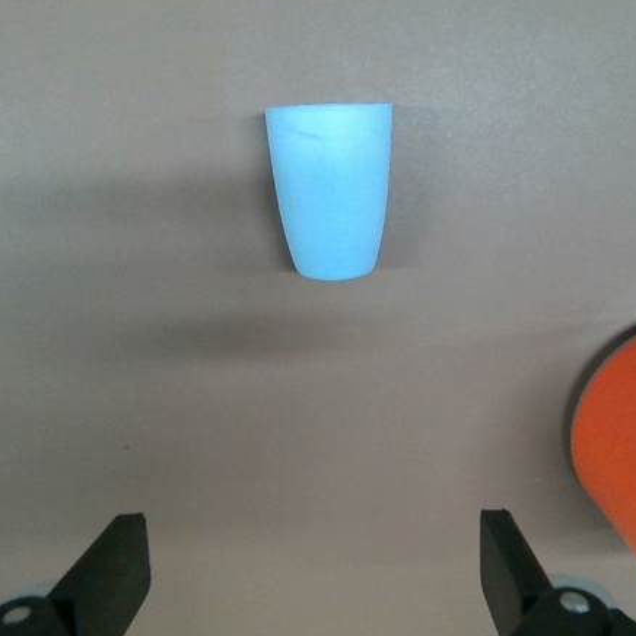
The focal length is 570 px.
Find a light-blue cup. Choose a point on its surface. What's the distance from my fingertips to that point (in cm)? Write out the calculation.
Where the fingertips would meet: pixel (315, 520), depth ~ 16.4 cm
Light-blue cup: pixel (330, 148), depth ~ 31.7 cm
Ahead = object depth - fingertip depth = 31.7 - 16.4 = 15.3 cm
Right of the fingertips ~ -0.1 cm
Down from the fingertips ~ -15.3 cm
Straight-line distance = sqrt(ahead**2 + right**2 + down**2) = sqrt(15.3**2 + (-0.1)**2 + (-15.3)**2) = 21.6 cm
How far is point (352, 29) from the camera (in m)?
0.360
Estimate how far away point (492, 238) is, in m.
0.399
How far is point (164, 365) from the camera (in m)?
0.423
